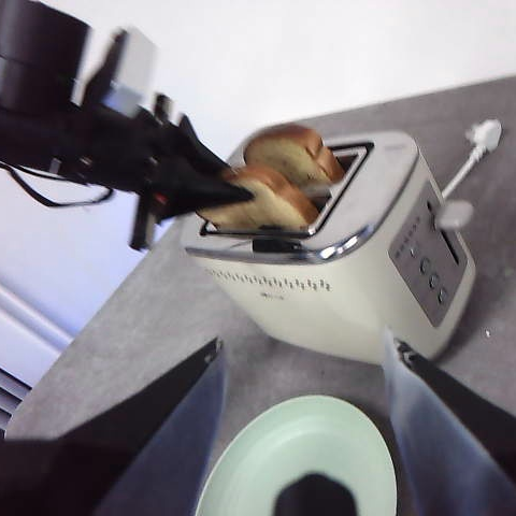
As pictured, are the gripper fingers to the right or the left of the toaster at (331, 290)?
left
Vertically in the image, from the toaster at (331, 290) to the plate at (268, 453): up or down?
down
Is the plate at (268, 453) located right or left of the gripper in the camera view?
left
